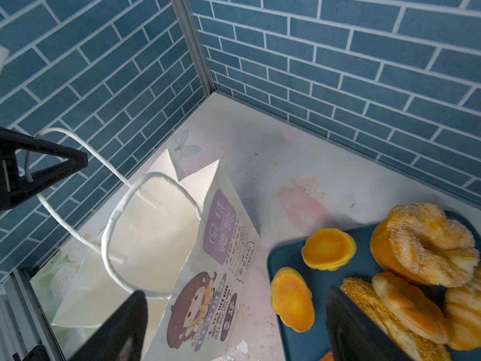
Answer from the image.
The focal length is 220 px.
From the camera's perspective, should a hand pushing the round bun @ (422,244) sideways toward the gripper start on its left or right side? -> right
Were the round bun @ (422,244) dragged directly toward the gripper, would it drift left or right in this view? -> left
